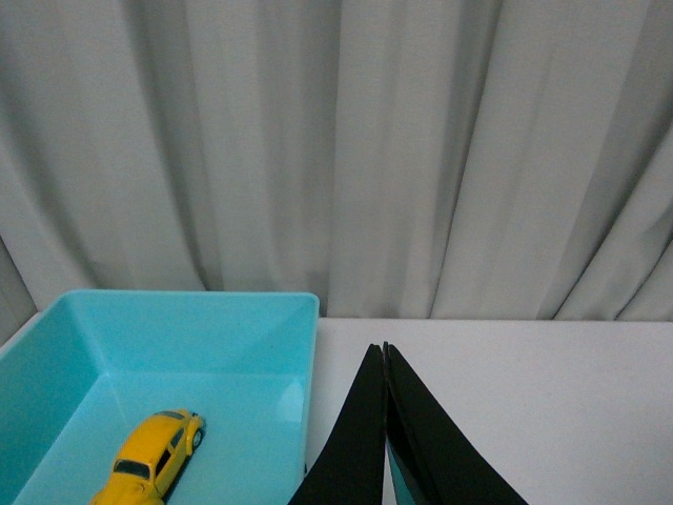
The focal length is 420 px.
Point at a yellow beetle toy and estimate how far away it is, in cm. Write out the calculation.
Location: (147, 463)
Edge pixels: (121, 446), (176, 478)
Span in pixels = √((176 − 121)² + (478 − 446)²) = 64 px
Real span ≈ 4.9 cm
Depth = focal length × real span / span in pixels = 420 × 4.9 / 64 = 32.2 cm
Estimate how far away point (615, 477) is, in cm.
35.9
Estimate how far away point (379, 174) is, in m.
0.403
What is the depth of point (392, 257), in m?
0.466
